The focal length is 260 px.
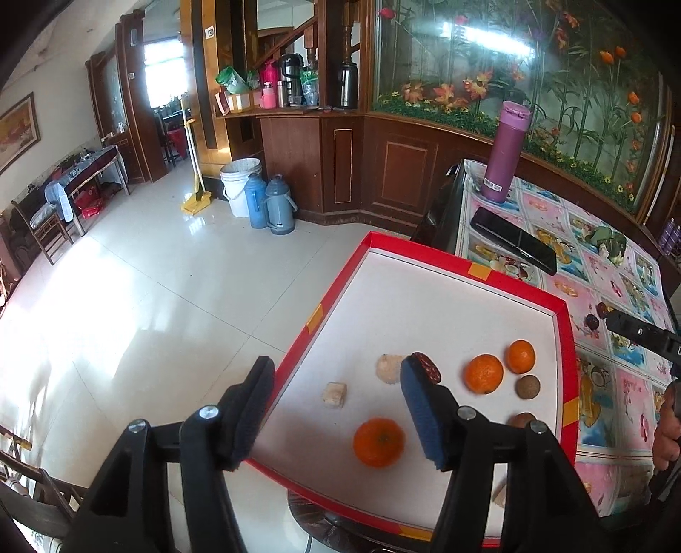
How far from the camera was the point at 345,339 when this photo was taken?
0.229 metres

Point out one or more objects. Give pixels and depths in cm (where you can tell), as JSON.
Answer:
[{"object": "pale cube", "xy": [334, 394], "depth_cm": 17.7}, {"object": "red-rimmed tray", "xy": [567, 340]}]

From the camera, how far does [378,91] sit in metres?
1.102

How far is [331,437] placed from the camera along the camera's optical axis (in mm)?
171

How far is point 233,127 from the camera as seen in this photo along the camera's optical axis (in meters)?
1.507

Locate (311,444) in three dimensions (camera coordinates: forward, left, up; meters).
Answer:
(0.168, 0.018, -0.110)

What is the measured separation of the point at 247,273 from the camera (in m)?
1.383

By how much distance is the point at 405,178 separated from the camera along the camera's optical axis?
4.426ft

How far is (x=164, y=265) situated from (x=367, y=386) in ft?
5.642

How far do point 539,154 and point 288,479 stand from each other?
156.9 cm

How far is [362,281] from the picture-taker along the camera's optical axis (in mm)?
276

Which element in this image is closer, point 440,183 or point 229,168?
point 440,183

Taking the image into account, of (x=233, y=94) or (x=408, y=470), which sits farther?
(x=233, y=94)

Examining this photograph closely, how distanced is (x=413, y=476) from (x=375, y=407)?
0.206 ft

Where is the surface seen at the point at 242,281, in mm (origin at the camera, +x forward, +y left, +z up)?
(1340, 502, 62)

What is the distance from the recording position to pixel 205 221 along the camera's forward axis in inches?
69.36

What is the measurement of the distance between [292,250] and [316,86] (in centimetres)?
101.8

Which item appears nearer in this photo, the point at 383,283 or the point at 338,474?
the point at 338,474
